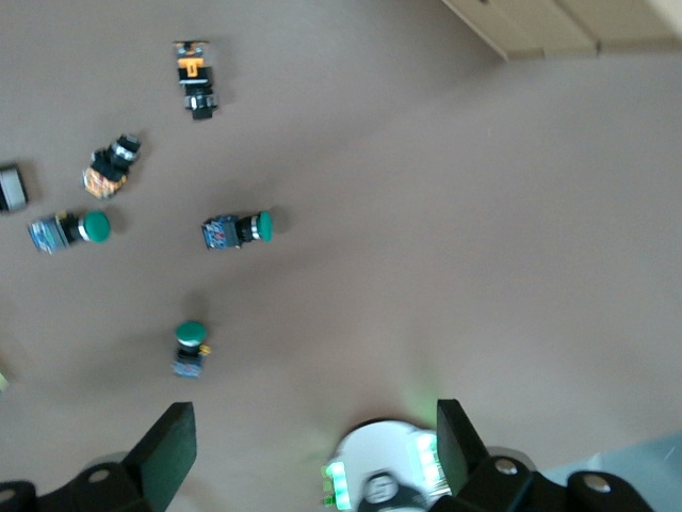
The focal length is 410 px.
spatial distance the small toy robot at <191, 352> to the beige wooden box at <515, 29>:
0.542 metres
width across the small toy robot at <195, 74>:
0.035 metres
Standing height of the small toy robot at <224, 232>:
0.030 metres
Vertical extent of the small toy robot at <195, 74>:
0.033 metres
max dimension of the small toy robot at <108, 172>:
0.079 metres
